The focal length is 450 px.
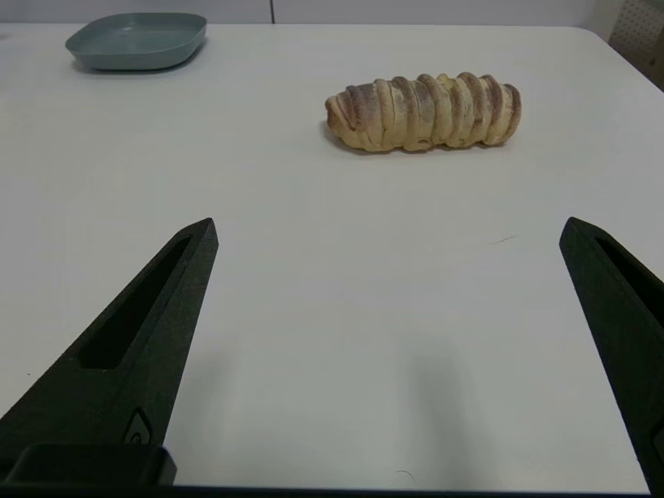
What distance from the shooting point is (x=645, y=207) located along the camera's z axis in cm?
29.0

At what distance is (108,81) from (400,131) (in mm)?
308

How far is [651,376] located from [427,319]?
15.2 cm

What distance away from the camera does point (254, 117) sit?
0.391 m

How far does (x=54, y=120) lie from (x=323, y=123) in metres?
0.232

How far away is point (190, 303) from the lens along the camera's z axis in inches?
4.08

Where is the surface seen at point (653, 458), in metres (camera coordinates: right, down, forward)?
(0.057, 0.037, 0.076)

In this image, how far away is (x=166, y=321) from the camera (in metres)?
0.088

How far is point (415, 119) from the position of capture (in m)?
0.323

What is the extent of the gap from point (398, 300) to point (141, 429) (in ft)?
0.575

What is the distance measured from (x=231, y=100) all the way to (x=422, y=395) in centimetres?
32.5

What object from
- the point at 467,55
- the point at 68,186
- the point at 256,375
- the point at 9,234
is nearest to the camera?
the point at 256,375

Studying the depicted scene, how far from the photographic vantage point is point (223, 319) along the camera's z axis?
23.3cm

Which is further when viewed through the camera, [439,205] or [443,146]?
[443,146]

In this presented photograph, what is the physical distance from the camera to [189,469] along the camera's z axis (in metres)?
0.178

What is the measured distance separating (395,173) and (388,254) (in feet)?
0.278

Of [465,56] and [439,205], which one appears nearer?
[439,205]

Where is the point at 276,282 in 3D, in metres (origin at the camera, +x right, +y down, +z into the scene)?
(-0.030, 0.019, 0.250)

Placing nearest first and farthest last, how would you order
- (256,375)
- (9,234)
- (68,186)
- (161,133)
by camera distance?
(256,375)
(9,234)
(68,186)
(161,133)

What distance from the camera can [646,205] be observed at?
29.2cm

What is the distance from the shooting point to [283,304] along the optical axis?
0.239m

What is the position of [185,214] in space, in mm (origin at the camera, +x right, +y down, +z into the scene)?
(-96, -23, 297)

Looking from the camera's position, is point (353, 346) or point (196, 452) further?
point (353, 346)
